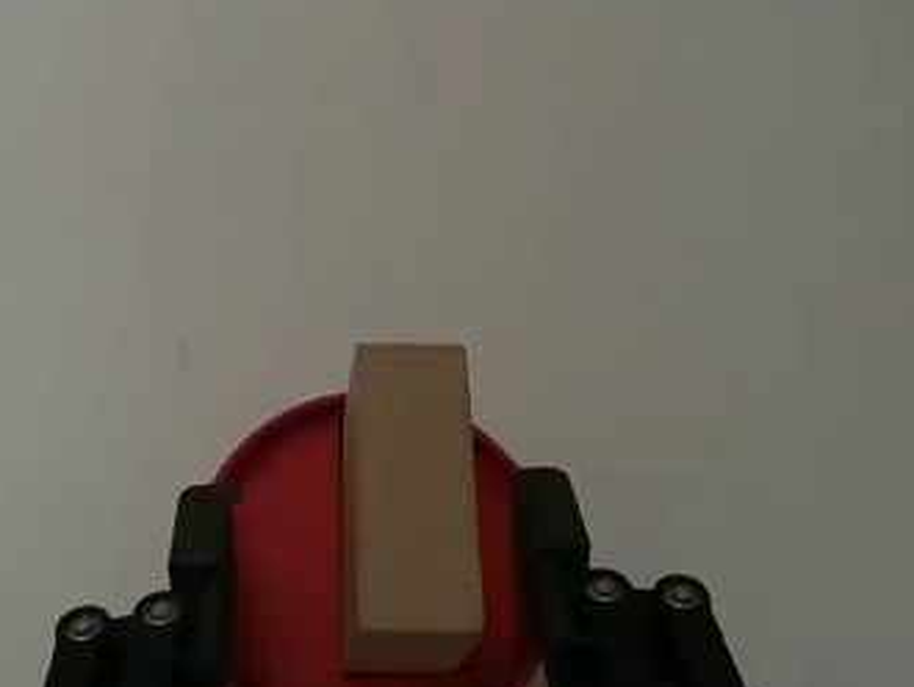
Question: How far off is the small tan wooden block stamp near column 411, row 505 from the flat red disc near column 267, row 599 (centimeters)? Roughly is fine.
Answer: 3 centimeters

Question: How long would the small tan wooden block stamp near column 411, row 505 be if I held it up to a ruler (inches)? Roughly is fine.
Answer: 2 inches

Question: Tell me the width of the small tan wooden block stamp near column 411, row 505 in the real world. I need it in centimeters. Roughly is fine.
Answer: 2 centimeters

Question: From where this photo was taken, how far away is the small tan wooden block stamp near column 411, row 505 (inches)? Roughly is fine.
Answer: 6 inches

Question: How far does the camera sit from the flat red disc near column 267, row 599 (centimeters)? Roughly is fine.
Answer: 18 centimeters

